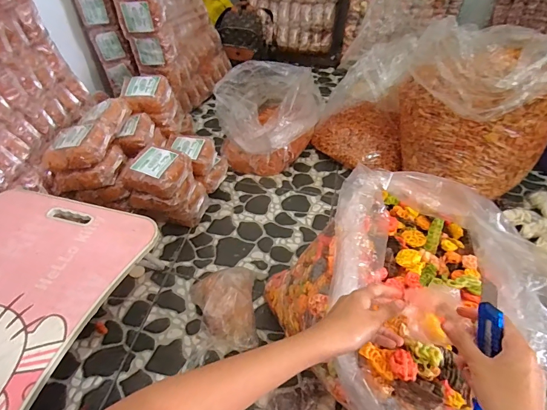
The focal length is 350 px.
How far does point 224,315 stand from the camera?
2.276 ft

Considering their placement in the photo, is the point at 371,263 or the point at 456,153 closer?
the point at 371,263

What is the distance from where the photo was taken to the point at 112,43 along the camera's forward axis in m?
1.181

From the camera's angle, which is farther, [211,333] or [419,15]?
[419,15]

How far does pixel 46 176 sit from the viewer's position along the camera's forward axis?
2.715ft

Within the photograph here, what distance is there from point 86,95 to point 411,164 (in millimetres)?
990

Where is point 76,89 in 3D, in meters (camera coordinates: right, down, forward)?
(-0.572, -0.334, 0.980)

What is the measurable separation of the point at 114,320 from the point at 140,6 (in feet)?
2.965

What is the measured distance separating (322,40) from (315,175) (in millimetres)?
812

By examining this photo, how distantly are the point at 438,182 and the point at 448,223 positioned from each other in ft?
0.237

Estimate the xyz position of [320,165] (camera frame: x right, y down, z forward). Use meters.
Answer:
(0.160, -0.133, 1.206)

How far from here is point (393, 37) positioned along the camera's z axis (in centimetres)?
147.1

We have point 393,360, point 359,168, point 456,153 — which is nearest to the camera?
point 393,360

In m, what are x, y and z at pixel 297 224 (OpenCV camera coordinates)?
(0.068, 0.058, 1.026)

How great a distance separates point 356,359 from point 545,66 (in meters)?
0.731

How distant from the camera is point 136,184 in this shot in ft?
2.781

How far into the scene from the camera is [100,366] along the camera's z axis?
713 mm

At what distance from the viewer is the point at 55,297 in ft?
1.852

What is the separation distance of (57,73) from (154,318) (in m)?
0.707

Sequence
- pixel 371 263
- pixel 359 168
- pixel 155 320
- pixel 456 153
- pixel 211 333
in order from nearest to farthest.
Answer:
1. pixel 371 263
2. pixel 359 168
3. pixel 211 333
4. pixel 155 320
5. pixel 456 153

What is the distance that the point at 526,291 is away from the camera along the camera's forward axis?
478mm

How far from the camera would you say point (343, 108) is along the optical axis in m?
1.192

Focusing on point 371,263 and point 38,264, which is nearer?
point 371,263
